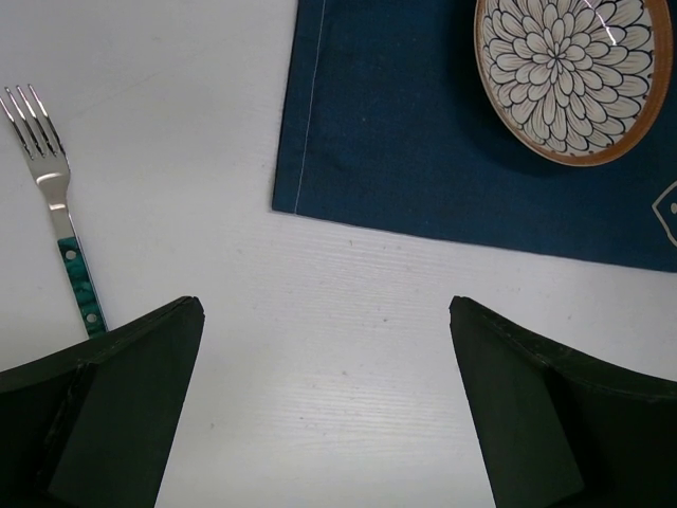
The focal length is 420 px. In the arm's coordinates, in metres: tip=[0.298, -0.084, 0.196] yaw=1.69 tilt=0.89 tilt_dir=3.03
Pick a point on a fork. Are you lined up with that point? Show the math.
Fork: pixel (43, 150)
Where the gripper would land if it went straight down: (272, 274)
Gap right in the picture ≈ -0.155 m
Gap up in the picture ≈ 0.089 m
Picture right, in the arm's axes = (cos(yaw), sin(yaw)) = (cos(1.69), sin(1.69)) = (-0.119, 0.993)
Picture up, in the arm's axes = (-sin(yaw), cos(yaw)) = (-0.993, -0.119)
Move = gap right * picture right + gap up * picture up = -0.155 * (-0.119, 0.993) + 0.089 * (-0.993, -0.119) = (-0.070, -0.165) m
New position = tip + move = (0.298, -0.084) + (-0.070, -0.165) = (0.228, -0.249) m
Distance to move = sqrt((-0.070)^2 + (-0.165)^2) = 0.179 m
Lined up (within 0.02 m)? 0.179 >= 0.02, so no
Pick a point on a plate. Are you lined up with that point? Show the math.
Plate: pixel (574, 71)
Where the gripper would land if it went straight down: (272, 274)
Gap right in the picture ≈ 0.278 m
Gap up in the picture ≈ 0.182 m
Picture right, in the arm's axes = (cos(yaw), sin(yaw)) = (cos(1.69), sin(1.69)) = (-0.119, 0.993)
Picture up, in the arm's axes = (-sin(yaw), cos(yaw)) = (-0.993, -0.119)
Move = gap right * picture right + gap up * picture up = 0.278 * (-0.119, 0.993) + 0.182 * (-0.993, -0.119) = (-0.214, 0.254) m
New position = tip + move = (0.298, -0.084) + (-0.214, 0.254) = (0.084, 0.170) m
Distance to move = sqrt((-0.214)^2 + 0.254^2) = 0.332 m
Lined up (within 0.02 m)? 0.332 >= 0.02, so no
